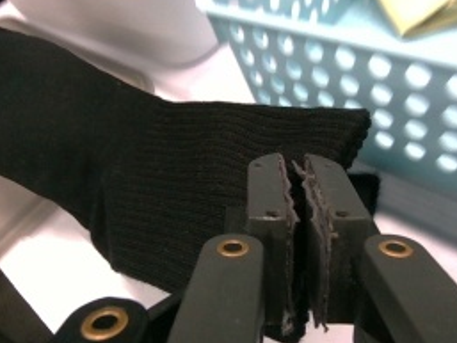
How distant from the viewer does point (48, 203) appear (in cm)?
25.9

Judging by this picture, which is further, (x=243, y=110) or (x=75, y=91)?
(x=75, y=91)

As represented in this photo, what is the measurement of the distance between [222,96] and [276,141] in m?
0.155

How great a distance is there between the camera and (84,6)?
309 millimetres

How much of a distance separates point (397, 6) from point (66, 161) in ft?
0.705

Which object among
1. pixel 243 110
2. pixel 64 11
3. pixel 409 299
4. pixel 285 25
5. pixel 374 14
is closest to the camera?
pixel 409 299

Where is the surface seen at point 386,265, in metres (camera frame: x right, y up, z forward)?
(0.026, -0.016, 0.062)

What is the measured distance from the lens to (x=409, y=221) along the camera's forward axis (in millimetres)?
173

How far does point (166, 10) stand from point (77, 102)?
0.109 m

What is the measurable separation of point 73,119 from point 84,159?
2.0 cm

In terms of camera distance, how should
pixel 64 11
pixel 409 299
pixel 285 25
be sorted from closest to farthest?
pixel 409 299 → pixel 285 25 → pixel 64 11

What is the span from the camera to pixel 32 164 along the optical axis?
199 mm

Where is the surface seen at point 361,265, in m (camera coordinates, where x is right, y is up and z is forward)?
(0.024, -0.017, 0.068)

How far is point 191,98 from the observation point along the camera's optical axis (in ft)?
0.916

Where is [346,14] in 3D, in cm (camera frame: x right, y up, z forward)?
(8.6, 11.4, 27.2)

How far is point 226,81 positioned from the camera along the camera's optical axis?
0.911 feet

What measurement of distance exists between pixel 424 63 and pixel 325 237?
0.086 meters

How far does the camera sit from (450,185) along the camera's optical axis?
0.554ft

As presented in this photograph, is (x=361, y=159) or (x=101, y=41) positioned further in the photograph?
(x=101, y=41)

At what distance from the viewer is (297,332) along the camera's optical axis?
0.291 ft

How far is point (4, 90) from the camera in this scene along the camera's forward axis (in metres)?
0.204

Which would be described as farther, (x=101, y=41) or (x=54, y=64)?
(x=101, y=41)

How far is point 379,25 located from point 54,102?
0.208 m
